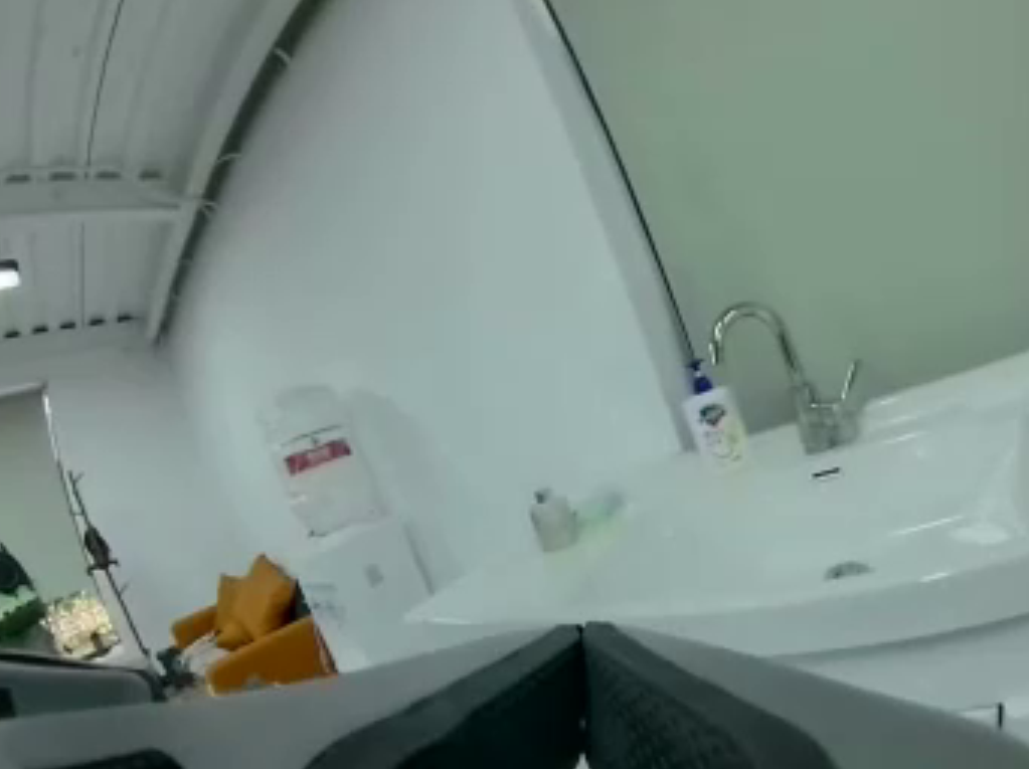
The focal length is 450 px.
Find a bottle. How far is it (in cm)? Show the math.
Pixel: (716, 426)
Endpoints: (693, 359), (729, 465)
Span in the image = √((729 − 693)² + (465 − 359)²) = 112 px
Real span ≈ 18.9 cm
Distance from the camera = focal length × real span ÷ span in the image = 450 × 18.9 ÷ 112 = 75.9 cm
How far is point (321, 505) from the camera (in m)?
1.294
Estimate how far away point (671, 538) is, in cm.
73.6
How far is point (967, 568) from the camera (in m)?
0.243
